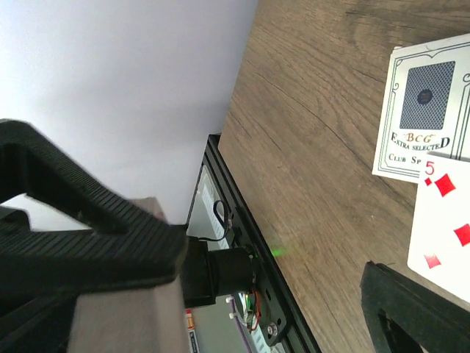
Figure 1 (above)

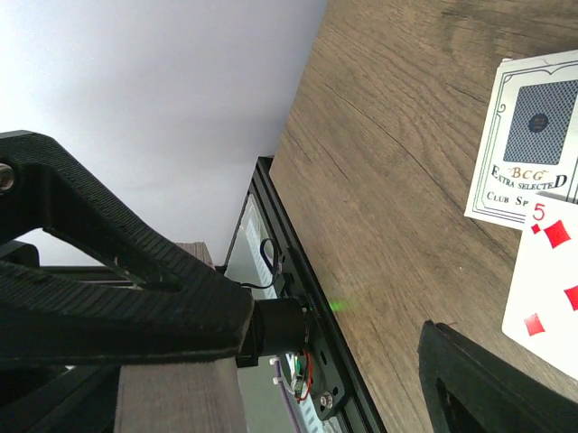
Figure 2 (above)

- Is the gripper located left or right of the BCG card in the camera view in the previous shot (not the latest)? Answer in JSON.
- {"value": "left"}
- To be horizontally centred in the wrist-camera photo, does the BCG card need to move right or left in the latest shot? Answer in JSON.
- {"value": "left"}
